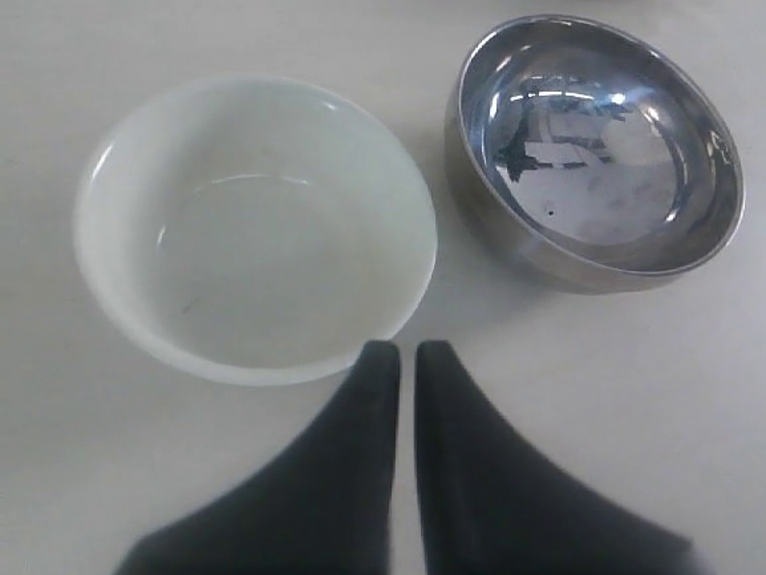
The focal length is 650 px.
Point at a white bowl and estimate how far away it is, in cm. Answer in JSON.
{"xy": [254, 229], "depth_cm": 28.2}
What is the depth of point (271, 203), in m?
0.29
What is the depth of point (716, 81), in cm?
42.8
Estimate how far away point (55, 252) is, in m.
0.27
